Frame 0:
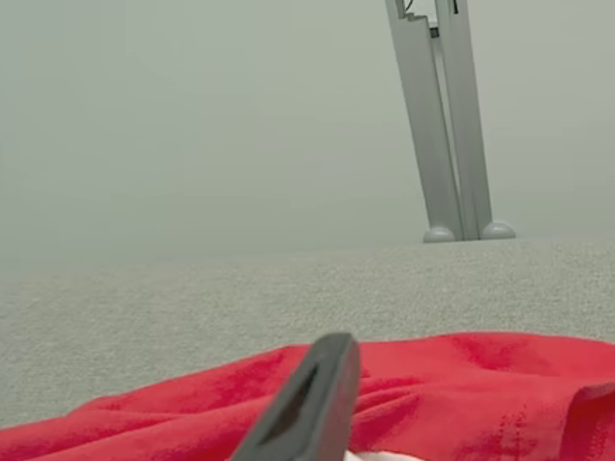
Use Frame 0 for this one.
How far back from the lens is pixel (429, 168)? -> 0.771 meters
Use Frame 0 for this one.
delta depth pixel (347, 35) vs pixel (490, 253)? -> 0.284 meters
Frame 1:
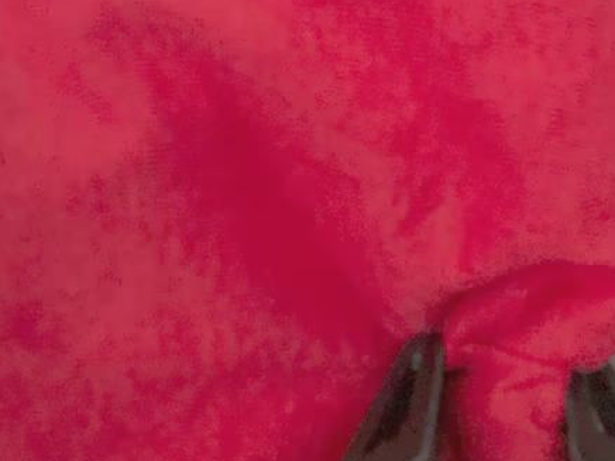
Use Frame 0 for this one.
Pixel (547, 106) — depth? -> 0.694 meters
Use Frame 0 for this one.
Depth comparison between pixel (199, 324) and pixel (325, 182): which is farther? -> pixel (325, 182)
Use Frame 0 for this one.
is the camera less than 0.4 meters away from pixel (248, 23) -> nope
